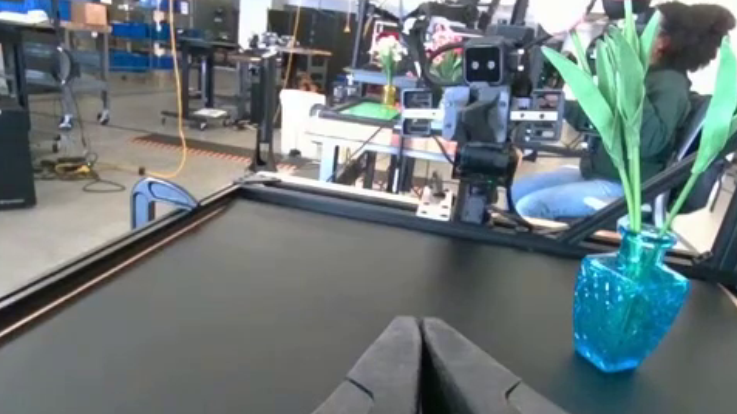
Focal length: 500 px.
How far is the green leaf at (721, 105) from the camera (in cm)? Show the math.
Real size ~ 7.7 cm
Opposite edges: (708, 164), (733, 56)
Apparent size = sqrt((733 - 708)**2 + (164 - 56)**2) = 111 px
Distance = focal length * real size / apparent size = 500 * 7.7 / 111 = 34.7 cm
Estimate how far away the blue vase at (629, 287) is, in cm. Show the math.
Real size ~ 12.6 cm
Opposite edges: (592, 362), (657, 232)
Apparent size = sqrt((657 - 592)**2 + (362 - 232)**2) = 145 px
Distance = focal length * real size / apparent size = 500 * 12.6 / 145 = 43.4 cm
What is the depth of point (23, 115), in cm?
294.4
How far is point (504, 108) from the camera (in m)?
0.561
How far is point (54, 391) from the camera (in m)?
0.335
